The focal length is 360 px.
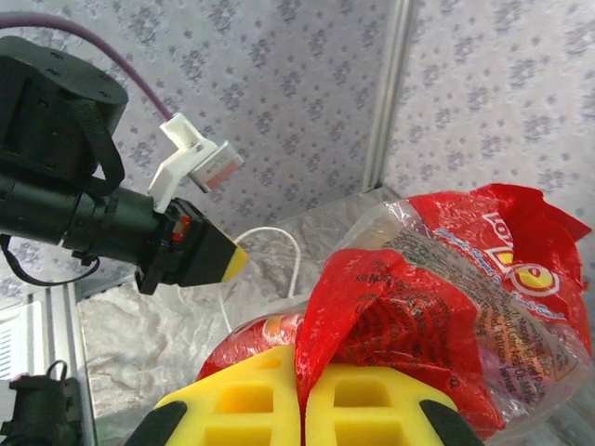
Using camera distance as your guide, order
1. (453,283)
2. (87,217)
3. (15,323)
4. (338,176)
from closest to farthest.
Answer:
(453,283) < (87,217) < (15,323) < (338,176)

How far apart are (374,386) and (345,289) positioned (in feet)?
0.066

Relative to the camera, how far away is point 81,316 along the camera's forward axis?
64.7 cm

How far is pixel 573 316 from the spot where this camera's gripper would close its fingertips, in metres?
0.076

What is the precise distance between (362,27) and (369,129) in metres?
0.236

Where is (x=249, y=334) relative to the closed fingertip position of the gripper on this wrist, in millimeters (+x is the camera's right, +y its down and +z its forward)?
(-16, -1, 19)

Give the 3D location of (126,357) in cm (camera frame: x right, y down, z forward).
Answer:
(-28.3, 22.0, 59.3)

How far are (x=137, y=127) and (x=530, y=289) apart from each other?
61.7 centimetres

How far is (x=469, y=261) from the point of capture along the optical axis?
97 mm

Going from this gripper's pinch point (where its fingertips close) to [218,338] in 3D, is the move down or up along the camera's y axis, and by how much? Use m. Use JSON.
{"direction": "down", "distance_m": 0.161}

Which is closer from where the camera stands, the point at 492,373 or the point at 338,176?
the point at 492,373

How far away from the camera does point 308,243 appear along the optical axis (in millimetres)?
780

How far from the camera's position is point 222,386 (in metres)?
0.069

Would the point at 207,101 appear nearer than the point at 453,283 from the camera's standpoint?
No

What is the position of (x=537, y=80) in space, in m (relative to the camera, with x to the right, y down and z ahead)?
(0.357, -0.214, 0.536)

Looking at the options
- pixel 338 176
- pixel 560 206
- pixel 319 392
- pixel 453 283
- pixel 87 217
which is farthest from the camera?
pixel 338 176

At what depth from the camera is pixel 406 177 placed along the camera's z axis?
34.02 inches

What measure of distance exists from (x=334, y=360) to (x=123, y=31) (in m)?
0.575

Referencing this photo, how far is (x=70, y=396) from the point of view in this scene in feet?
1.780

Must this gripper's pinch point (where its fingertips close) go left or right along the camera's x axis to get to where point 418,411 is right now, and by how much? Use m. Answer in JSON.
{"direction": "right", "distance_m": 0.019}

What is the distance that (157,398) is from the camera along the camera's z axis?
547 millimetres

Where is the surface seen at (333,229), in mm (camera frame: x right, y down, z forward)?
(77, 14, 809)

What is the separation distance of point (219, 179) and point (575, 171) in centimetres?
53.1

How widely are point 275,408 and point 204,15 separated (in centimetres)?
60.4

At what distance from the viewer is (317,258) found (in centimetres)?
75.0

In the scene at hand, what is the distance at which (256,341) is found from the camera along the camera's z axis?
0.352ft
